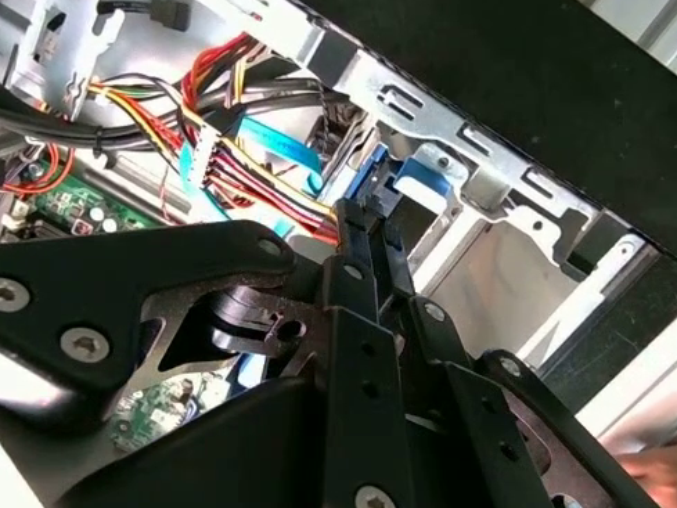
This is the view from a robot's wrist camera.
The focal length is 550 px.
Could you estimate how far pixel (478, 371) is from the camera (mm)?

Looks like 119 mm.

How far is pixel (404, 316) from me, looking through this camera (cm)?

Maybe 12.7 cm.

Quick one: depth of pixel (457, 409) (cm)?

9.2 cm from the camera.

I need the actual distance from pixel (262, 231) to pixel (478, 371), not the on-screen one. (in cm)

Somewhere around 5.6 cm.

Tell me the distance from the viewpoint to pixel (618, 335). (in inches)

It's 6.5 in away.

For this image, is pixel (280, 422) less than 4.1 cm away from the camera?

No

